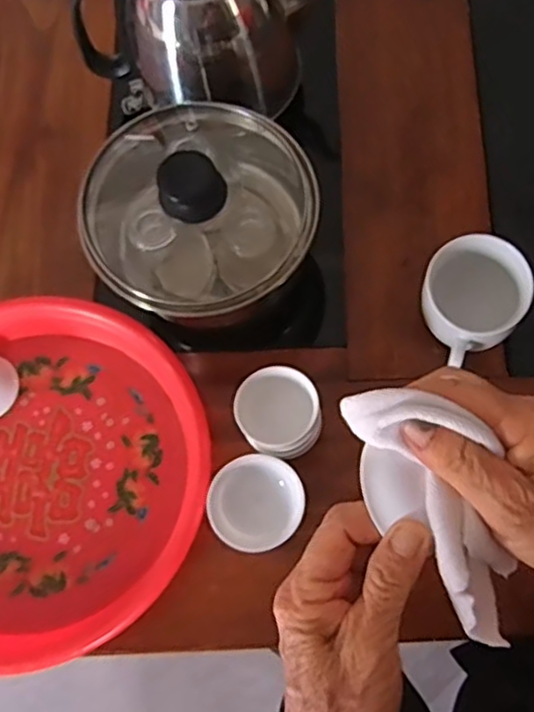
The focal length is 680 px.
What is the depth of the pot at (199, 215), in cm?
50.0
